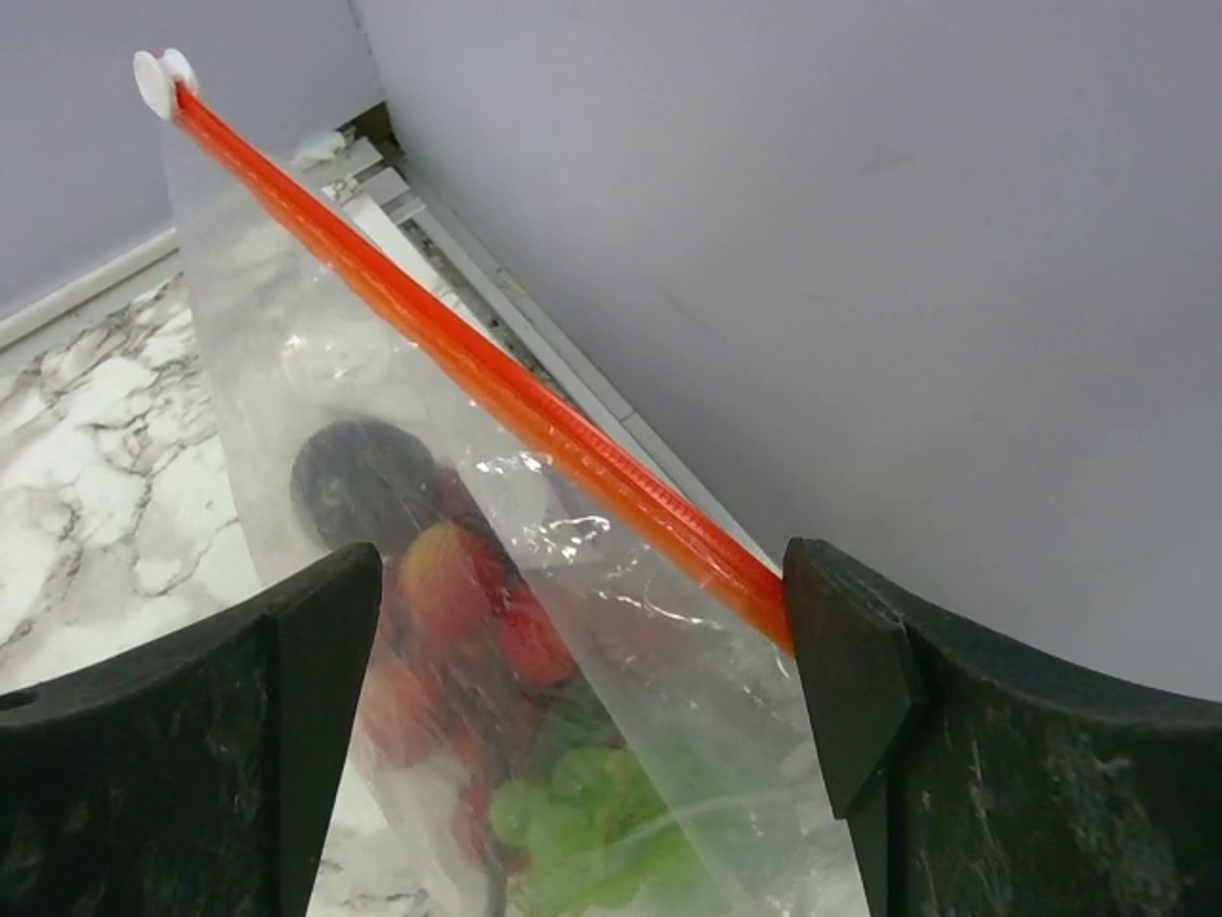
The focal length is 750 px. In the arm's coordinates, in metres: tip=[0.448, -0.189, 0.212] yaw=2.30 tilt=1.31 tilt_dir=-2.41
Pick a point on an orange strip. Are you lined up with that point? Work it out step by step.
Orange strip: at (545, 421)
Spot straight below the gripper: (598, 689)
Error right in the picture ≈ -0.007 m
Error up in the picture ≈ 0.021 m
Picture right, in the arm's axes = (cos(yaw), sin(yaw)) = (cos(2.30), sin(2.30)) = (-0.666, 0.746)
Picture up, in the arm's axes = (-sin(yaw), cos(yaw)) = (-0.746, -0.666)
Move = error right × picture right + error up × picture up = -0.007 × (-0.666, 0.746) + 0.021 × (-0.746, -0.666) = (-0.011, -0.019) m
New position = tip + move = (0.448, -0.189) + (-0.011, -0.019) = (0.437, -0.208) m
Distance to move = √((-0.011)² + (-0.019)²) = 0.022 m
Lined up (within 0.02 m)? 0.022 ≥ 0.02, so no
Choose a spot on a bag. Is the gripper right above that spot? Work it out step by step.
Bag: at (583, 734)
Spot straight below the gripper: (598, 689)
Error right in the picture ≈ -0.003 m
Error up in the picture ≈ -0.026 m
Picture right, in the arm's axes = (cos(yaw), sin(yaw)) = (cos(2.30), sin(2.30)) = (-0.666, 0.746)
Picture up, in the arm's axes = (-sin(yaw), cos(yaw)) = (-0.746, -0.666)
Move = error right × picture right + error up × picture up = -0.003 × (-0.666, 0.746) + (-0.026) × (-0.746, -0.666) = (0.021, 0.015) m
New position = tip + move = (0.448, -0.189) + (0.021, 0.015) = (0.469, -0.174) m
Distance to move = √(0.021² + 0.015²) = 0.026 m
Lined up (within 0.02 m)? 0.026 ≥ 0.02, so no
